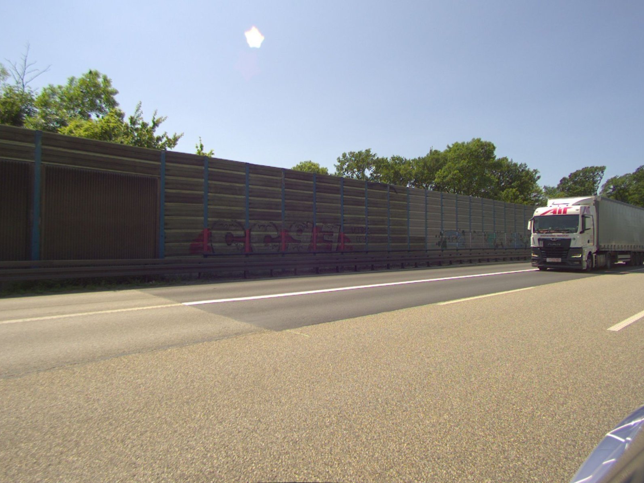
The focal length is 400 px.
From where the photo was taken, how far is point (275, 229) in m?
18.5

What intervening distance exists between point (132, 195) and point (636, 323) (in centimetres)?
1450

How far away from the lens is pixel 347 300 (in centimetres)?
1005

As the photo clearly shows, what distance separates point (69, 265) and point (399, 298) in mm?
10500

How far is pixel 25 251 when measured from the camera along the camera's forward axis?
11.8 m

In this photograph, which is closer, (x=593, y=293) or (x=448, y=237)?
(x=593, y=293)

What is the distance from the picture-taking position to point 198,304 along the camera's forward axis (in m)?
9.16

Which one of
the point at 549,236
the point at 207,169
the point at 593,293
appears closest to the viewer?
the point at 593,293

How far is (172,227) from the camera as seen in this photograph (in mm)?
15186

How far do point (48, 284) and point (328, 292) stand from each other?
855 cm

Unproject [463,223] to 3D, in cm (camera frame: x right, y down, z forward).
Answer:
(1045, -129, 3029)

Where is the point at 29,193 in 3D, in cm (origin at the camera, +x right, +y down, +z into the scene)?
(-915, -145, 1197)

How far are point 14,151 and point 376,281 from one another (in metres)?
12.6

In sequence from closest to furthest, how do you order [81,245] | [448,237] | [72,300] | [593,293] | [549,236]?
[72,300] → [593,293] → [81,245] → [549,236] → [448,237]

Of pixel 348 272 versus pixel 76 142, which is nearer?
pixel 76 142

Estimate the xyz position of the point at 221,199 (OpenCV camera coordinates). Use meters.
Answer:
(-4.24, -1.69, 16.66)

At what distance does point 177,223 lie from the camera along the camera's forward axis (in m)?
15.3

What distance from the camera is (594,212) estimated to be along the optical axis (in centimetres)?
2226

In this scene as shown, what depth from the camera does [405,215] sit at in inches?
1005

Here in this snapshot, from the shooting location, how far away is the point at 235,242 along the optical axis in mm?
17109

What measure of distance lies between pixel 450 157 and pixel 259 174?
56.1 meters

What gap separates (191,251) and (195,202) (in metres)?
1.90

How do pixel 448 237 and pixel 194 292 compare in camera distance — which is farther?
pixel 448 237
